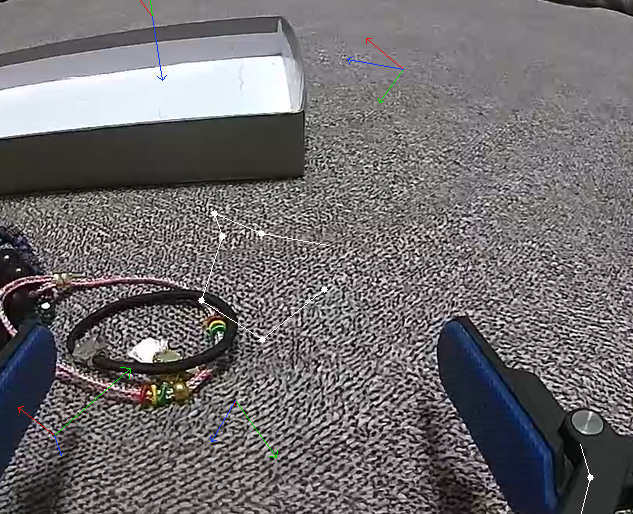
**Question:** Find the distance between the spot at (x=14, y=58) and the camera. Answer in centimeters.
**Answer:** 33.6

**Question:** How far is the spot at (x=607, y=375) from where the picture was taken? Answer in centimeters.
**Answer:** 14.2

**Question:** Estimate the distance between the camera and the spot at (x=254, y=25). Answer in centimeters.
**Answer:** 35.2

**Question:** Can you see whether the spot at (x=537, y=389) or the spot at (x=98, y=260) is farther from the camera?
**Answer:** spot at (x=98, y=260)

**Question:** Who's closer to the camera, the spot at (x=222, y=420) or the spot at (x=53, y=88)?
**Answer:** spot at (x=222, y=420)

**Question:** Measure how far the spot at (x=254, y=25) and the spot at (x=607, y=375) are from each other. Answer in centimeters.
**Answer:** 34.7

